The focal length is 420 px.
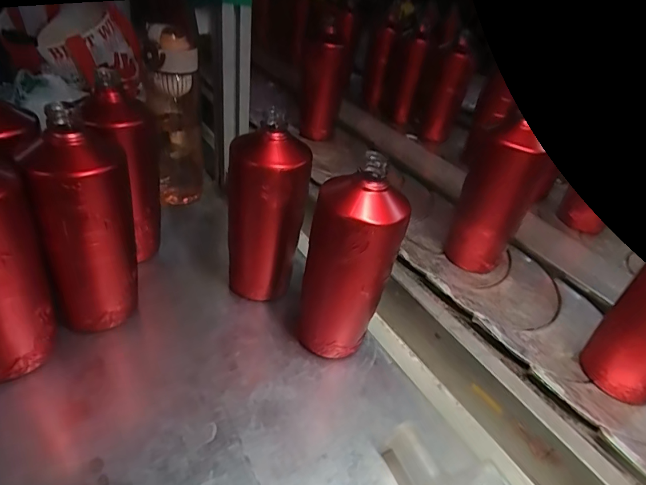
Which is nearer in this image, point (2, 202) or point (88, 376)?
point (2, 202)

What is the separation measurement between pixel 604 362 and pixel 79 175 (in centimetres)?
52.4

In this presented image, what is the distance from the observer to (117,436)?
1.171ft

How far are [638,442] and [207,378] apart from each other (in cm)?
40.8

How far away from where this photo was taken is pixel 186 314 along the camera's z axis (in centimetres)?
47.7

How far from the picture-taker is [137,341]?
1.446ft

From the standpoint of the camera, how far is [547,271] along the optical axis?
59.6 centimetres

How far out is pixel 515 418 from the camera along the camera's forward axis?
1.344ft

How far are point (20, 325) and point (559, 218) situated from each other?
0.780 meters

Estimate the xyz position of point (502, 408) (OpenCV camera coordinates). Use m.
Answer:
(0.180, 0.166, 0.420)

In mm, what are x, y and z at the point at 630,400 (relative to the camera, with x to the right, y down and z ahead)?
(309, 159, 422)

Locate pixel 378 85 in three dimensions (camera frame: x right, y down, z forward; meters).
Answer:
(0.149, -0.420, 1.125)

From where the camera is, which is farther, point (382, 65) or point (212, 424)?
point (382, 65)

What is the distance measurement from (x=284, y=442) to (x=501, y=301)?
0.327 metres

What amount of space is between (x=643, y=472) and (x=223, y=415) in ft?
1.216

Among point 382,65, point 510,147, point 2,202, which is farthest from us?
point 382,65

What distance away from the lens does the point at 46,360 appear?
0.396 metres

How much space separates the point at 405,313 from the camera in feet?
1.705

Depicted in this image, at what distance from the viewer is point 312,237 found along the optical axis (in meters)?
0.396

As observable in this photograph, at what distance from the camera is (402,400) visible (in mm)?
429

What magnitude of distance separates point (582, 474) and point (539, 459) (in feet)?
0.125

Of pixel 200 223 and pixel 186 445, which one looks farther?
pixel 200 223

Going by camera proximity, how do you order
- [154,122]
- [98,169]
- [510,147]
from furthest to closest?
[154,122], [510,147], [98,169]
